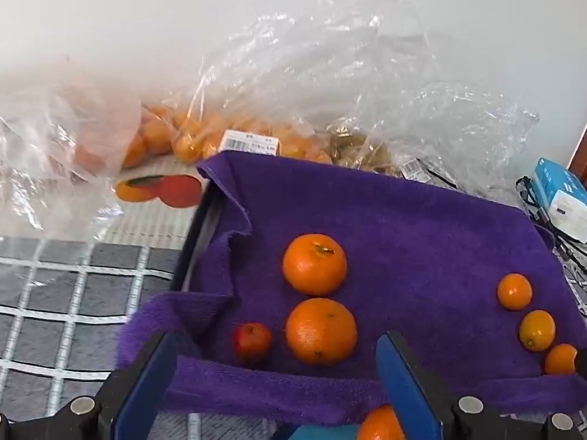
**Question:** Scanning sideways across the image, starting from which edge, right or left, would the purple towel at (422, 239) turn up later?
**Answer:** left

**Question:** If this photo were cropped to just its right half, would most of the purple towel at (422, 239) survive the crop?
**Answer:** yes

